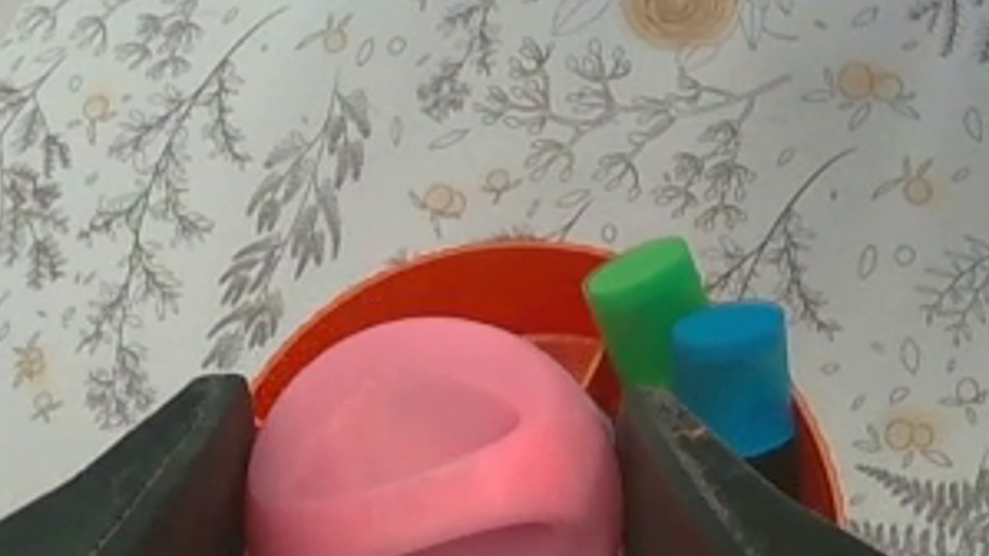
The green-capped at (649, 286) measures 25 mm across.
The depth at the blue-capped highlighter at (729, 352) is 277 mm.
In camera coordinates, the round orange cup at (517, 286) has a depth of 331 mm.
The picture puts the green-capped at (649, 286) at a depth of 289 mm.
